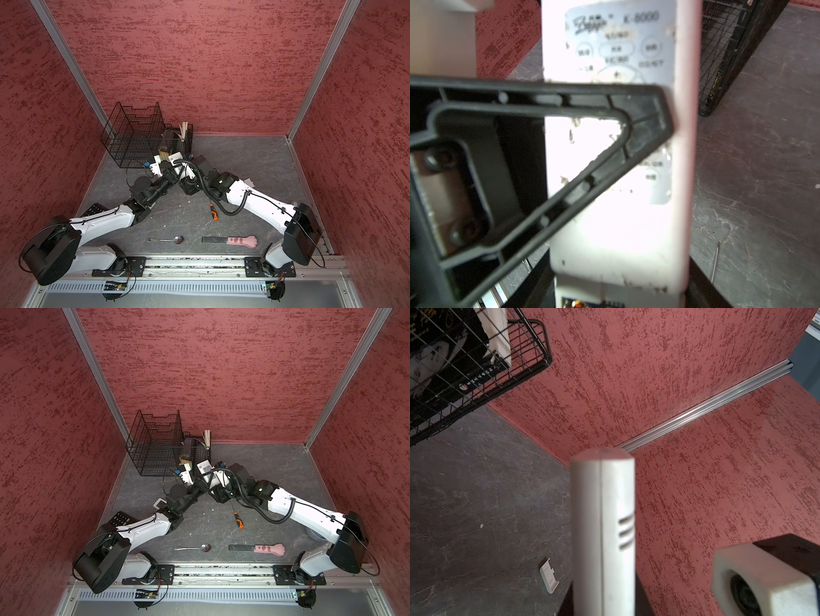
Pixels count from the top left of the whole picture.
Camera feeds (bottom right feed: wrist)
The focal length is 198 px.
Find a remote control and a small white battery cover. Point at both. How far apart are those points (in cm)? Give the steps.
Remote control: at (603, 533), depth ≈ 4.6 cm
Small white battery cover: at (549, 575), depth ≈ 44.1 cm
Offset across the image ≈ 24.8 cm
Depth offset = 44.1 - 4.6 = 39.5 cm
Straight-line distance = sqrt(offset across the image^2 + depth offset^2) = sqrt(24.8^2 + 39.5^2) = 46.6 cm
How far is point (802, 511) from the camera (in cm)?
60.2
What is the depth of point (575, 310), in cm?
39.6
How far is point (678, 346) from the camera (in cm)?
53.8
